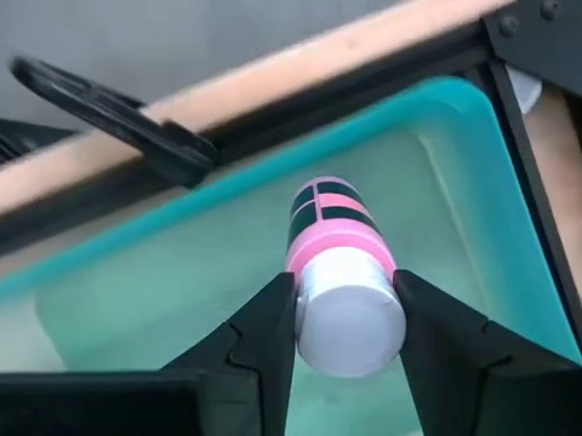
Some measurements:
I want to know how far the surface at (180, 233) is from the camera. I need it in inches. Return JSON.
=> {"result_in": 8.6}
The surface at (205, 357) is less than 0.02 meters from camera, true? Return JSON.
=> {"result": false}
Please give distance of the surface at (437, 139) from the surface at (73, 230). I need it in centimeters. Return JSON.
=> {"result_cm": 20.1}
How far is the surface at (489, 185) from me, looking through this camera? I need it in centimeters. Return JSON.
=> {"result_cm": 19.3}
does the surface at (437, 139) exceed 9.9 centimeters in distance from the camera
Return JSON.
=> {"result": true}
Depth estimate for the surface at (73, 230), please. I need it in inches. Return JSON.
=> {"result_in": 8.5}
